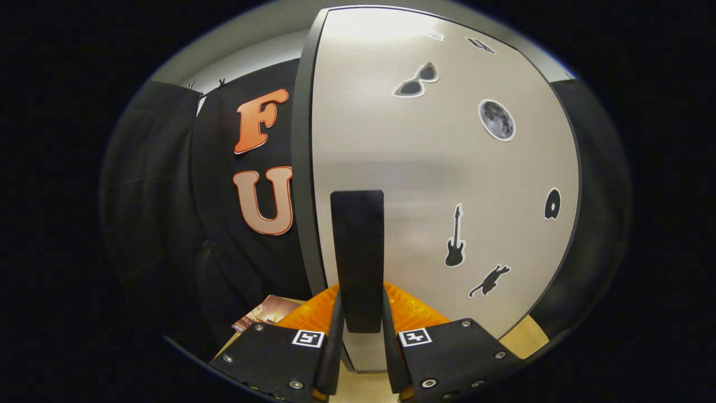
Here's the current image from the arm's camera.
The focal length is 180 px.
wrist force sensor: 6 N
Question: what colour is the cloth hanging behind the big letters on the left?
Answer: The cloth behind the letters is black.

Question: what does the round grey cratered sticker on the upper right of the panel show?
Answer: It shows the moon.

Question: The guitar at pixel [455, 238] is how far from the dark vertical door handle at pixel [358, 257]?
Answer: 3.6in.

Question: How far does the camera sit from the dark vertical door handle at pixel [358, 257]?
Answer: 4.6in.

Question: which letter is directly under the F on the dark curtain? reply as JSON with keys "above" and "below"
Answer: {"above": "F", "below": "U"}

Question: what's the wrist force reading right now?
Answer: The wrist force sensor reads 6 N.

